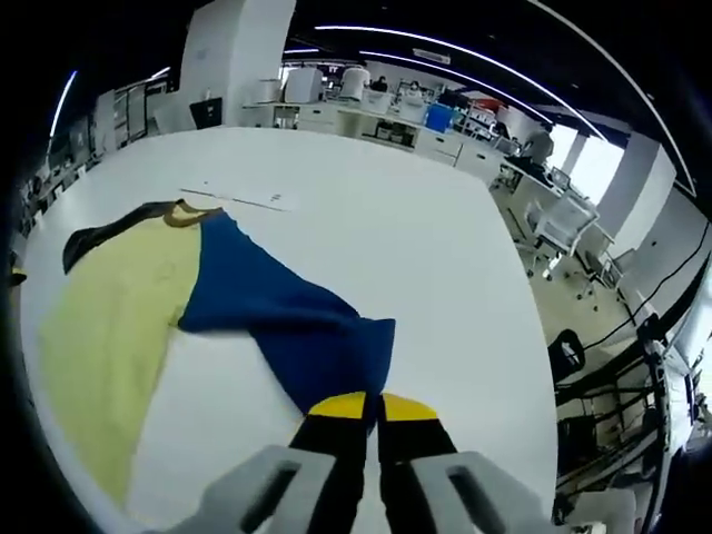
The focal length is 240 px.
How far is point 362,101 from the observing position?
168.0 cm

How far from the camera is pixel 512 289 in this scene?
1.114 feet

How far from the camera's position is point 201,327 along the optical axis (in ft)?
0.642

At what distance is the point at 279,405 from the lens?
0.169 meters

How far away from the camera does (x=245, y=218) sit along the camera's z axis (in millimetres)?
328

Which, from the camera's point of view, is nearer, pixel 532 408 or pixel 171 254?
pixel 532 408

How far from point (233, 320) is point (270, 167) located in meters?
0.434

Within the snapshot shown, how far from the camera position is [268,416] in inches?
6.30

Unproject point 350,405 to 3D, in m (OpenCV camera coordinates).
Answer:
(-0.008, 0.054, 0.094)

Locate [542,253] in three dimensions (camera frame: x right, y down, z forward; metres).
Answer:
(2.029, -0.368, 2.178)

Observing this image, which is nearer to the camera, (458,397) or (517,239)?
(458,397)

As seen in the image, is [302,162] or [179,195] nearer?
[179,195]

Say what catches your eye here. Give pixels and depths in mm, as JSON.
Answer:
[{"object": "blue sleeve", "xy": [289, 316], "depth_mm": 214}]

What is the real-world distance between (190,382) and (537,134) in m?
5.117

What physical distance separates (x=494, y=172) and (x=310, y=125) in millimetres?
1817

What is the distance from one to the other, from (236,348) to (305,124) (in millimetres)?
2374

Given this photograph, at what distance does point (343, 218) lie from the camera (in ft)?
1.224

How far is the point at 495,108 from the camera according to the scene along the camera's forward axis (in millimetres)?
3915
